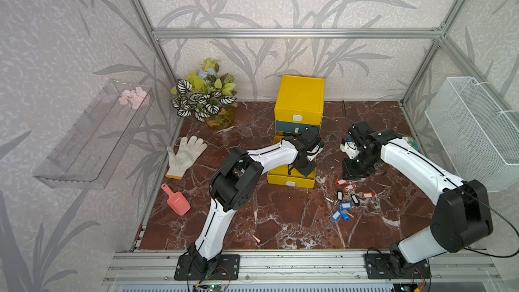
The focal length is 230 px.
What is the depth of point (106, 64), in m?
0.75
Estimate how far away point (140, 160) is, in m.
0.92
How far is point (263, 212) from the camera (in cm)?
86.9
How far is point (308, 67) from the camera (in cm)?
112.5
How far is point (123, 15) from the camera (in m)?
0.82
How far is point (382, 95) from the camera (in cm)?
126.5
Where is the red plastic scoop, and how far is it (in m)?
(176, 200), 0.889 m
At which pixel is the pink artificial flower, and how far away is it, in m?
(135, 97), 0.783 m
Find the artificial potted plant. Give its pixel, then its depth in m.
(208, 95), 0.880 m
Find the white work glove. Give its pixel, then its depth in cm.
(190, 149), 103.8 cm
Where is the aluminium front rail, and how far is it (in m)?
(447, 267), 0.764 m
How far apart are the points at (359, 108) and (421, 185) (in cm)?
72.7
